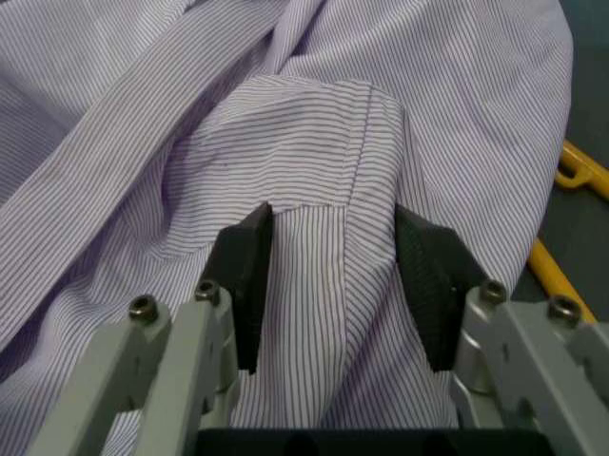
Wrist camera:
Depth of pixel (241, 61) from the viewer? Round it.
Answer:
18 cm
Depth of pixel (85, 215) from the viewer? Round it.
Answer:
16 cm
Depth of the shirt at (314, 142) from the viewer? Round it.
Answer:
15 cm
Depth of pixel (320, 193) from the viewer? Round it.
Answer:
14 cm
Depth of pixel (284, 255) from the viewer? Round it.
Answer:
14 cm
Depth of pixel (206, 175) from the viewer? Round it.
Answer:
17 cm
